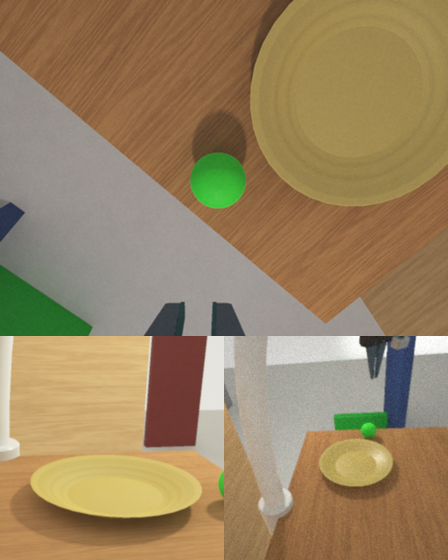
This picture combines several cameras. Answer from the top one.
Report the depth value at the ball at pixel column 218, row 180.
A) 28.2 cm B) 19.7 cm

A

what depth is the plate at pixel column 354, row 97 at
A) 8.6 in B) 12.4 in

B

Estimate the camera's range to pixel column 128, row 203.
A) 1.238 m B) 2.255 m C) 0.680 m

A

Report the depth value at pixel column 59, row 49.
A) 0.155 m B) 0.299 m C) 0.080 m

B

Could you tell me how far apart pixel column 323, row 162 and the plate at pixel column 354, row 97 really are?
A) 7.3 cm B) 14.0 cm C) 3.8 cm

A

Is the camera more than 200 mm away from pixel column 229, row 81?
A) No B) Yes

B

